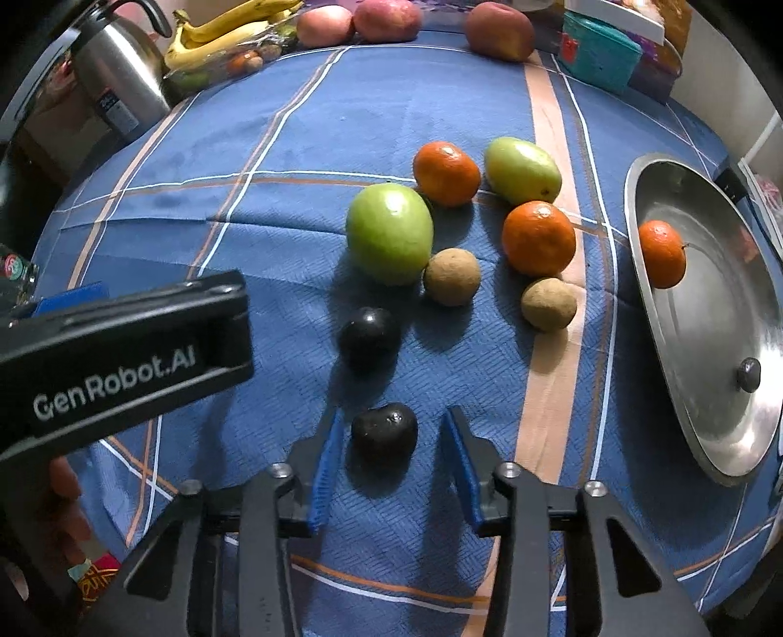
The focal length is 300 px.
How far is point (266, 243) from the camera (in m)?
0.156
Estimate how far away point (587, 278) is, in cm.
13.3
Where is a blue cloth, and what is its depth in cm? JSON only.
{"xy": [294, 245], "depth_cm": 15.3}
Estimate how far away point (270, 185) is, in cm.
16.7
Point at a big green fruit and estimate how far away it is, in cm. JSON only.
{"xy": [389, 233], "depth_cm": 11.3}
